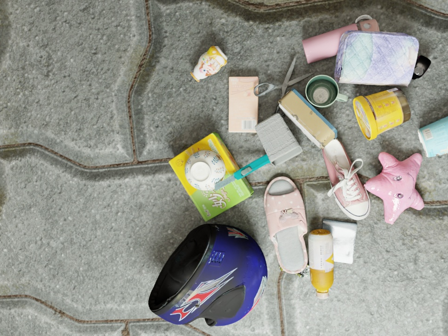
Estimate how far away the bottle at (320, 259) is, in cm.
118.8
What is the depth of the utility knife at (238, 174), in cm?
118.4
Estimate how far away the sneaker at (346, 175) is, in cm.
115.9
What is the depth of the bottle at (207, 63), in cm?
120.6
